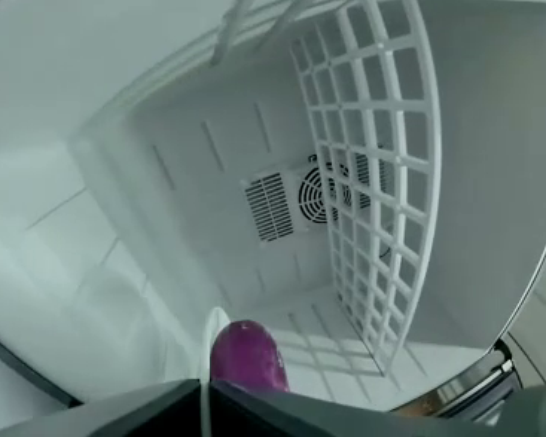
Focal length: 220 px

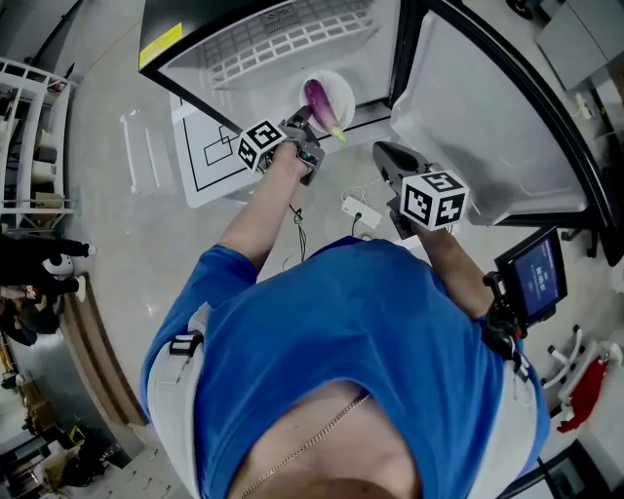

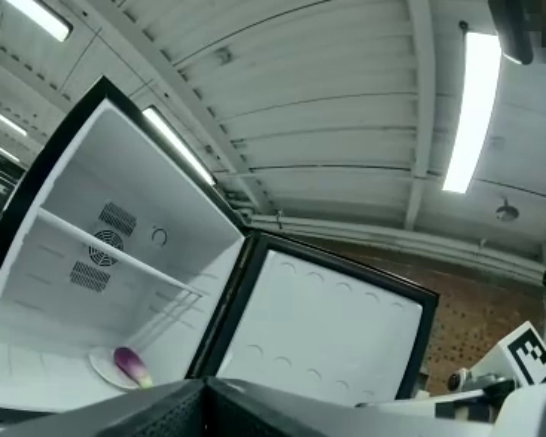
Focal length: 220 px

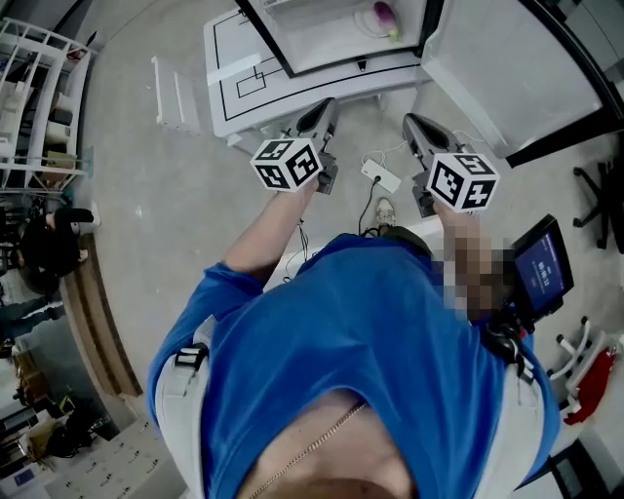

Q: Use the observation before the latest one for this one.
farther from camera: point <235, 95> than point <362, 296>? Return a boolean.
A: True
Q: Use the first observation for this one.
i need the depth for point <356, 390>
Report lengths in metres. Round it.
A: 0.23
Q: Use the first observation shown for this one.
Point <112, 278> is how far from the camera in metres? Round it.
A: 0.16
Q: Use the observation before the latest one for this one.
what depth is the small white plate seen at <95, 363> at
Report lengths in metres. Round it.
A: 0.29
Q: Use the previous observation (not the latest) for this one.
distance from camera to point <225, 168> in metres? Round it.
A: 3.09
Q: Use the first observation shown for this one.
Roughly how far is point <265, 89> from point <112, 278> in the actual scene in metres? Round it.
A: 0.25
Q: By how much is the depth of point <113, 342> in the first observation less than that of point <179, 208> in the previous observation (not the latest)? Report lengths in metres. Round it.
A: 0.32
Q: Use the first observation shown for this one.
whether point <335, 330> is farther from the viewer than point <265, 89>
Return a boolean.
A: True
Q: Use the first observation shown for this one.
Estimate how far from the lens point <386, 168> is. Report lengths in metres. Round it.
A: 0.31
